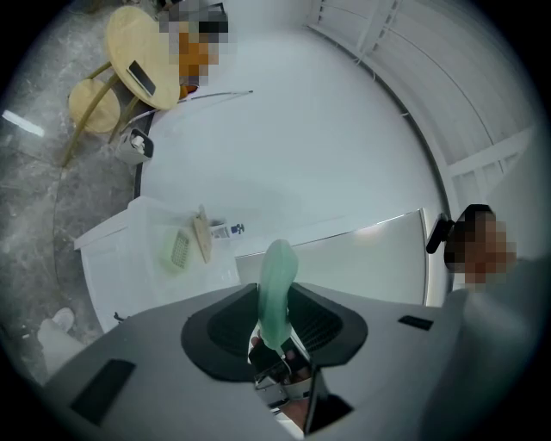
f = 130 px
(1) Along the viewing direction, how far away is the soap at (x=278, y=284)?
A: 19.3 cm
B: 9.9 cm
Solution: B
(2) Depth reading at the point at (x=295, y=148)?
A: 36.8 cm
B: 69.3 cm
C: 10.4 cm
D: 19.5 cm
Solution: B
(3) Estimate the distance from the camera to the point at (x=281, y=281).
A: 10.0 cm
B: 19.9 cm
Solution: A
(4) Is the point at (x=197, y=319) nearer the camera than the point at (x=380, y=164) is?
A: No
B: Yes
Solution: B
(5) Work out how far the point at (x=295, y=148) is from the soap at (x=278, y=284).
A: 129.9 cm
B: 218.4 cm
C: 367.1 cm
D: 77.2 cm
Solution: D
